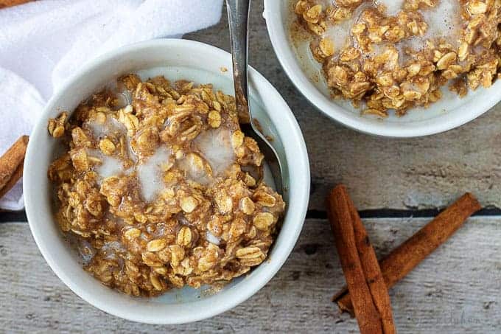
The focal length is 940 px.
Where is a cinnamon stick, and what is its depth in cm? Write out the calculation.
Location: (418, 245)
Edges: (340, 307), (477, 200)
Apparent size = √((477 - 340)² + (307 - 200)²) = 174 px
Physical size ≈ 9.1 cm
Distance = focal length × physical size / apparent size = 940 × 9.1 / 174 = 49.2 cm
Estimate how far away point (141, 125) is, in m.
0.41
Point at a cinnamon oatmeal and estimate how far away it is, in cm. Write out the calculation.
Location: (161, 187)
Edges: (62, 114), (258, 262)
Apparent size = √((258 - 62)² + (262 - 114)²) = 246 px
Physical size ≈ 10.7 cm
Distance = focal length × physical size / apparent size = 940 × 10.7 / 246 = 40.9 cm
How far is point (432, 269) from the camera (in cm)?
50.0
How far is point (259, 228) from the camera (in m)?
0.41
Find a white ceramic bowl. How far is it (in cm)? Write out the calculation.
Location: (173, 68)
Edges: (102, 309), (224, 52)
Apparent size = √((224 - 102)² + (309 - 52)²) = 284 px
Physical size ≈ 12.8 cm
Distance = focal length × physical size / apparent size = 940 × 12.8 / 284 = 42.4 cm
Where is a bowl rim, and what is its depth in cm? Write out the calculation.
Location: (235, 290)
Edges: (23, 186), (306, 209)
Apparent size = √((306 - 23)² + (209 - 186)²) = 284 px
Physical size ≈ 12.6 cm
Distance = focal length × physical size / apparent size = 940 × 12.6 / 284 = 41.7 cm
